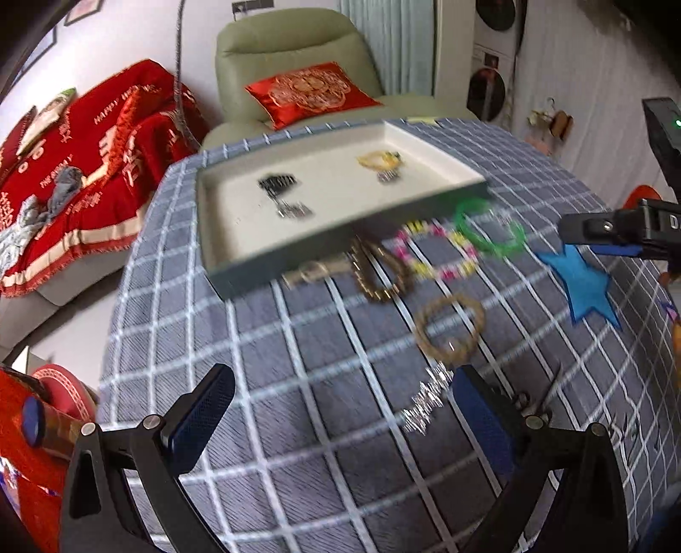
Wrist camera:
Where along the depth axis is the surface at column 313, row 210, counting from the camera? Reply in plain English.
The surface at column 313, row 210 is at a depth of 9.7 inches.
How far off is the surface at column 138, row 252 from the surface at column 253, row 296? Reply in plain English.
From the surface at column 253, row 296 to the surface at column 138, row 252 it is 6.8 inches.
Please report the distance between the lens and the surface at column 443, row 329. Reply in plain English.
From where the picture was taken, the surface at column 443, row 329 is about 6.6 inches away.
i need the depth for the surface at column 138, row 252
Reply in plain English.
The estimated depth of the surface at column 138, row 252 from the camera is 9.0 inches.
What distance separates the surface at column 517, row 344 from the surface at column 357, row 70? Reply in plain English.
A string stretched from the surface at column 517, row 344 to the surface at column 357, row 70 would measure 54.1 inches.
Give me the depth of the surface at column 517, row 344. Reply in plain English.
The camera is separated from the surface at column 517, row 344 by 6.1 inches.
